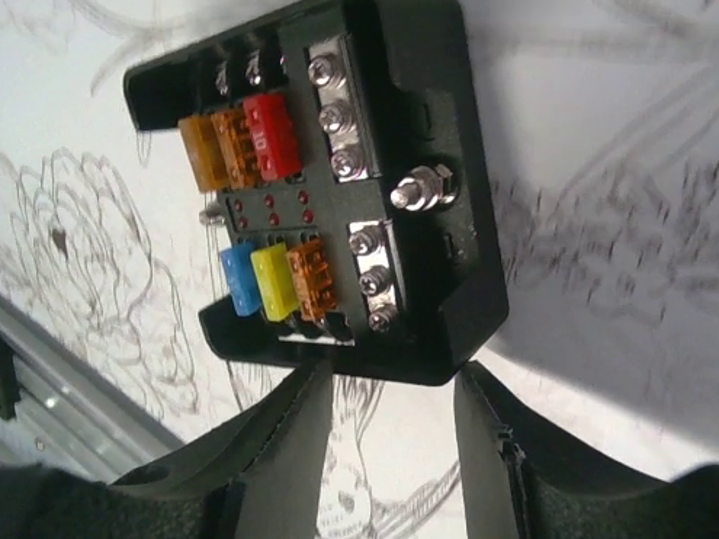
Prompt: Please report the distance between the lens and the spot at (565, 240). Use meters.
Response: 0.134

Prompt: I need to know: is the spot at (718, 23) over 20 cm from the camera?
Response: No.

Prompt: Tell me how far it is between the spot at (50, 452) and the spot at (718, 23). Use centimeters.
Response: 44.3

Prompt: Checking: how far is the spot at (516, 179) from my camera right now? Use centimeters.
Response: 13.7

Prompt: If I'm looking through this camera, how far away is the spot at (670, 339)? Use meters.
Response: 0.126

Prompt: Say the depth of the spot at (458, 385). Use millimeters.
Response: 136

